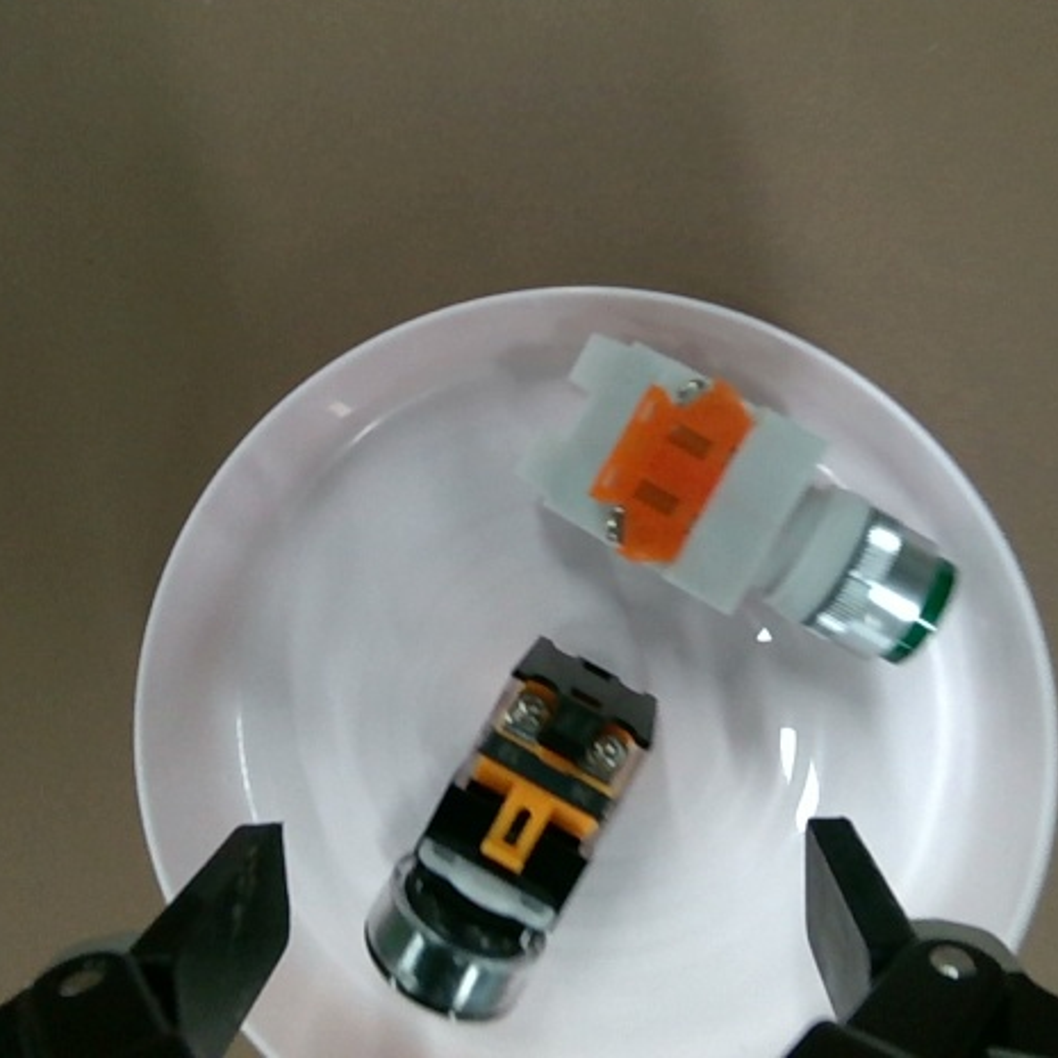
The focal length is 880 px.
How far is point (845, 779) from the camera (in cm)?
18.7
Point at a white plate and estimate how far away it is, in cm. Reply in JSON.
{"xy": [362, 574], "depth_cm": 19.3}
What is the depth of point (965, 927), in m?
0.17
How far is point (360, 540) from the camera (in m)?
0.19
